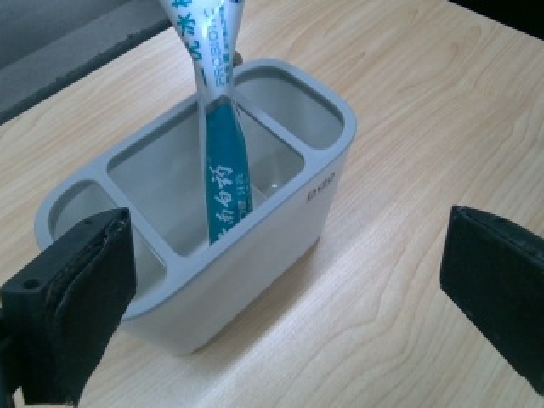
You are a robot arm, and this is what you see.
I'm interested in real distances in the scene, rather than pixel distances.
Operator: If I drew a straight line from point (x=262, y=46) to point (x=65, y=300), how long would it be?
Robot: 0.369m
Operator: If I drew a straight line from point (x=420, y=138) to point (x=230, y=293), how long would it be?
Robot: 0.223m
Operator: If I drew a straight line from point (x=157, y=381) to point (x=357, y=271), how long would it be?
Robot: 0.149m
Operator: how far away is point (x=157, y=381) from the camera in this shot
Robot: 0.222m
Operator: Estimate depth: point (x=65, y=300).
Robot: 0.062m
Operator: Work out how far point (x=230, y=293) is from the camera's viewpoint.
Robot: 0.189m
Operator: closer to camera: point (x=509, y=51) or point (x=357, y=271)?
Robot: Point (x=357, y=271)
